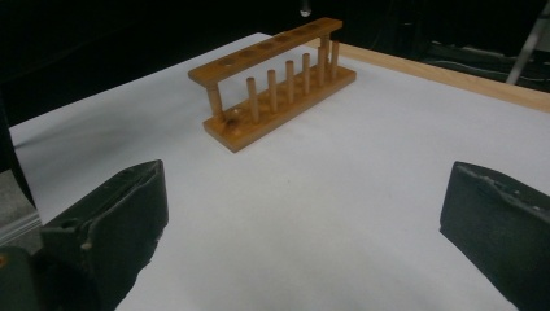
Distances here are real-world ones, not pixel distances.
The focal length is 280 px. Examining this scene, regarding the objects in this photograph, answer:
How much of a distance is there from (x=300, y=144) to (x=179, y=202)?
0.491ft

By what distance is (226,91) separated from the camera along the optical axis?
17.81 inches

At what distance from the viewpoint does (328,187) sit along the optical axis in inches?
11.12

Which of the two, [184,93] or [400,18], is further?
[400,18]

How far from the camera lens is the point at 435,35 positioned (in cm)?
186.8

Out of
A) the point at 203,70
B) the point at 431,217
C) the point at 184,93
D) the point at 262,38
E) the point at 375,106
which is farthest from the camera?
the point at 262,38

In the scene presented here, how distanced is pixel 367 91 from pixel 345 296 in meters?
0.303

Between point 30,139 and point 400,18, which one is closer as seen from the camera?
point 30,139

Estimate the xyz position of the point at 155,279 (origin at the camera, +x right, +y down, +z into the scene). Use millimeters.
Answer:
(-95, 99, 223)

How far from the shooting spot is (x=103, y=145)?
0.367m

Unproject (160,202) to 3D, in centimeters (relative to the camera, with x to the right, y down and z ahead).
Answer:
(-3.4, 1.4, 8.3)

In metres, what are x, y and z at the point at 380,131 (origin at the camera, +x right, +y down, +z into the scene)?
(0.130, -0.029, 0.344)

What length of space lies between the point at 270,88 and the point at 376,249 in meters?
0.213

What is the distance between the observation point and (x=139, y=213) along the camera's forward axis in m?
0.073

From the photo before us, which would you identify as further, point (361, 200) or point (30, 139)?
point (30, 139)

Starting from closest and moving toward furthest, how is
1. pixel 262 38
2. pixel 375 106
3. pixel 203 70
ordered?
pixel 203 70 → pixel 375 106 → pixel 262 38

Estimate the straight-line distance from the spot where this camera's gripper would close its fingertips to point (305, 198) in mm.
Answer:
166

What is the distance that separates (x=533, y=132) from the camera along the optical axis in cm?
31.8

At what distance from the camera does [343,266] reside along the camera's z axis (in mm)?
220

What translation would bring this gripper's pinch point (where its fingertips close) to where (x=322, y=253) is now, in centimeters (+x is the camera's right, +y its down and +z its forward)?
(3.0, 7.3, 11.7)

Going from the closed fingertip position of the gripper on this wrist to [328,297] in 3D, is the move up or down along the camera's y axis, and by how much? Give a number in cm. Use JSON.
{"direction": "down", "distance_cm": 9.6}

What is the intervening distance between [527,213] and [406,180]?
9.13 inches

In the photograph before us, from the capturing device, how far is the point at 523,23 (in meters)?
1.648

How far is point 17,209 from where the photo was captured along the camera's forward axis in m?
1.127

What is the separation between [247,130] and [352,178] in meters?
0.136

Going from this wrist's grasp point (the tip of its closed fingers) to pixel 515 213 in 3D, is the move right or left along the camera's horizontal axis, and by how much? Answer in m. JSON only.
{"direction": "right", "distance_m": 0.047}

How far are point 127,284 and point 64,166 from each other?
351mm
